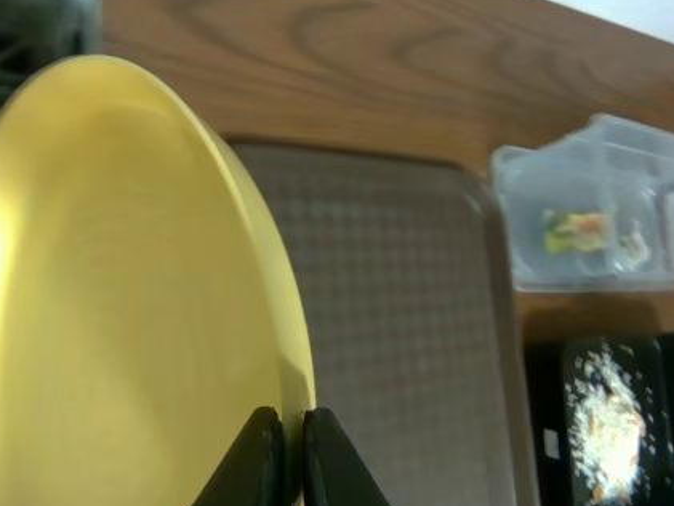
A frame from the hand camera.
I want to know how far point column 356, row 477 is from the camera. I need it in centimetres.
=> About 6.8 centimetres from the camera.
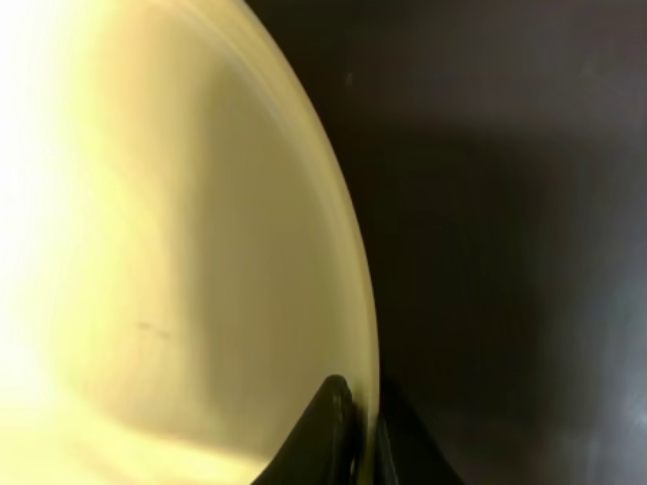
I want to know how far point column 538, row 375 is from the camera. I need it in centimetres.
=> About 8.5 centimetres from the camera.
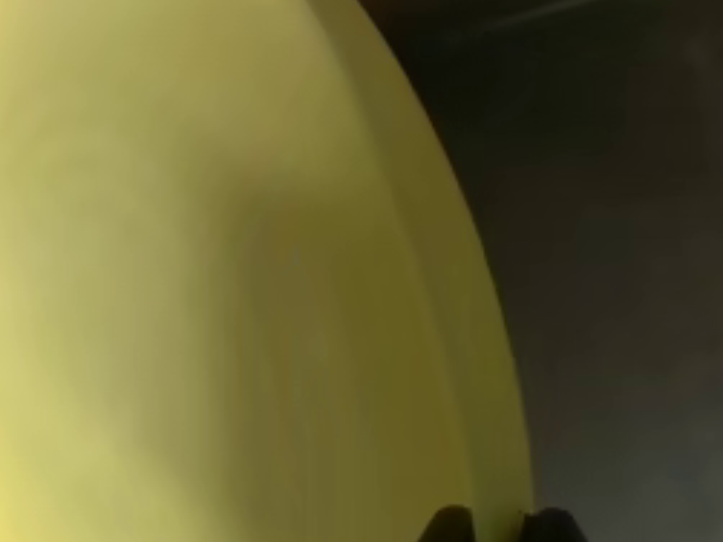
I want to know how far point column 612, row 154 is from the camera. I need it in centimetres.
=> About 30.4 centimetres from the camera.
